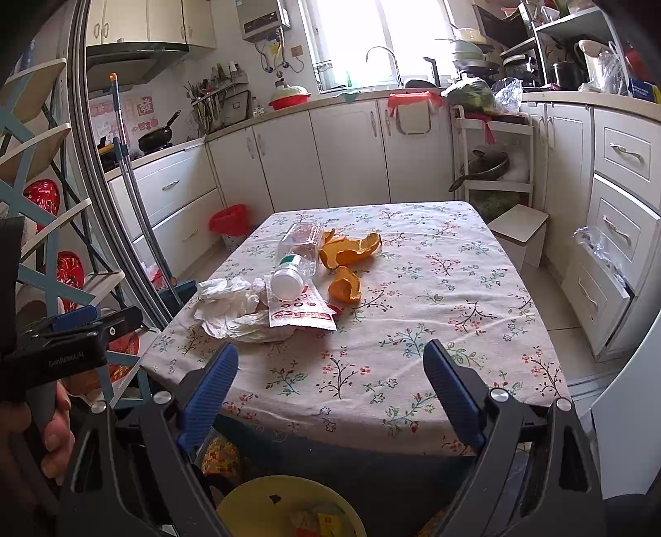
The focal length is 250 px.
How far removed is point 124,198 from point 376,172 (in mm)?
1319

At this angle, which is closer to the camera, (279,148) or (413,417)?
(413,417)

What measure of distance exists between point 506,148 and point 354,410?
1318mm

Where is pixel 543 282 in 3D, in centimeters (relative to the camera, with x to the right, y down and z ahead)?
(88.7, 2.3, 78.3)

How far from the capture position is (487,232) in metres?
0.384

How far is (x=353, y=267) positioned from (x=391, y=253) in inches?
2.61

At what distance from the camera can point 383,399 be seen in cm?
19.1

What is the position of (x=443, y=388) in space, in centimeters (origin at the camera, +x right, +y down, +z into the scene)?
(4.5, 4.4, 8.6)

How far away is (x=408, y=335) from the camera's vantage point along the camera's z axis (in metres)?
0.245

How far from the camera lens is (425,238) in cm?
40.8

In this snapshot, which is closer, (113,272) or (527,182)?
(113,272)

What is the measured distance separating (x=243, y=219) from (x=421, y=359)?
1.484 m

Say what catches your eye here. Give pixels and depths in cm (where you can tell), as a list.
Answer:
- empty clear plastic bottle (298, 257)
- floral cloth (413, 371): 20.7 cm
- flat red-and-white wrapper (299, 316): 25.8 cm
- yellow bin (288, 508)

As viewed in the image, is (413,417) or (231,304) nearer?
(413,417)

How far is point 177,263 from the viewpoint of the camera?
126.5cm

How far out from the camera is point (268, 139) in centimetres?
131.1

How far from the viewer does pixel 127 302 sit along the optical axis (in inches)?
18.69

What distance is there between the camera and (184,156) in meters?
1.229
